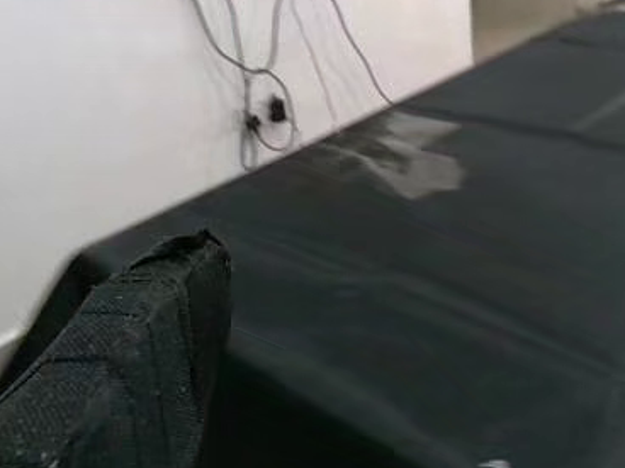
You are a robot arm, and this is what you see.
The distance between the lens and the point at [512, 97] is 504 millimeters.
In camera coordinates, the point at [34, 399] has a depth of 68 millimeters.
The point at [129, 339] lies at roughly 75 millimeters from the camera.
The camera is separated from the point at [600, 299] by 274 millimeters.
